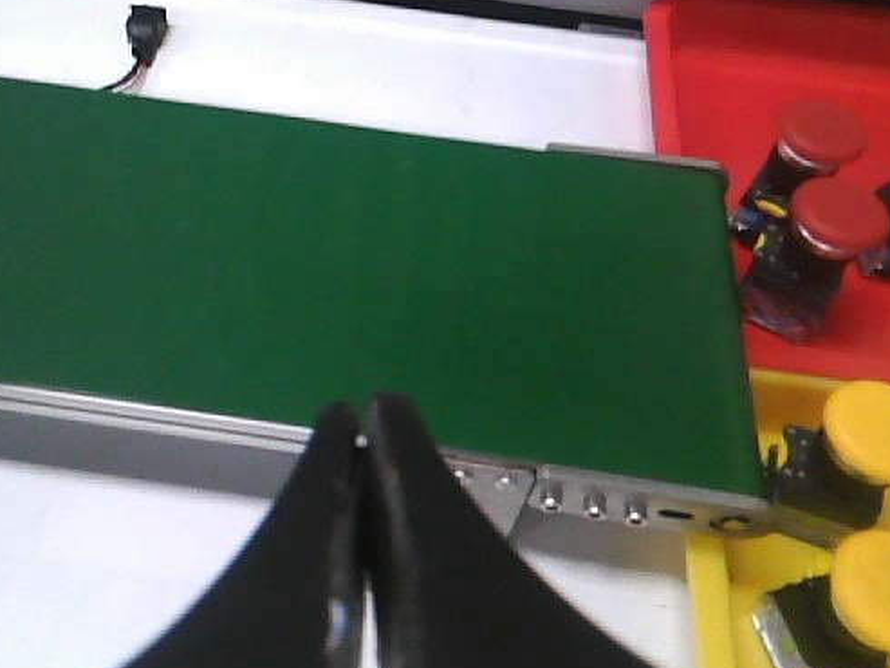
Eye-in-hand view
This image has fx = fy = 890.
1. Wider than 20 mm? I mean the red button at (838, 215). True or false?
true
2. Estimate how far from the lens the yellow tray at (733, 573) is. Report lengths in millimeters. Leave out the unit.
348
